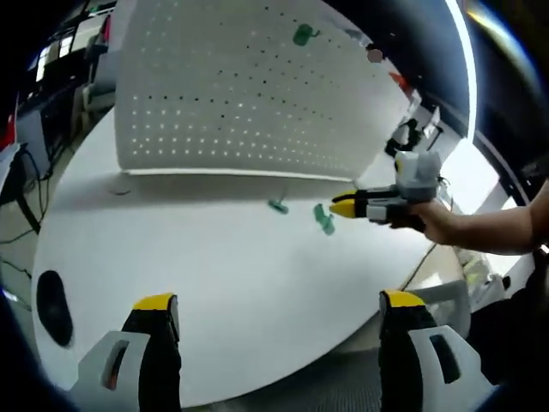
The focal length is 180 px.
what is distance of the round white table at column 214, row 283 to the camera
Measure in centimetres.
Approximately 21.9 centimetres.
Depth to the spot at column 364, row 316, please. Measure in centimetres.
Approximately 26.2 centimetres.
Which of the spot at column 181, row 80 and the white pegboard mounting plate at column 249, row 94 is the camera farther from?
The white pegboard mounting plate at column 249, row 94.
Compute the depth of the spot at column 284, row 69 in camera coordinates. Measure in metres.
Approximately 0.244 metres.
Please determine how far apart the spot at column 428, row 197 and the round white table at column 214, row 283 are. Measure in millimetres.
Approximately 332 millimetres.
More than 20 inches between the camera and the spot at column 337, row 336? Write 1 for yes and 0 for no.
0
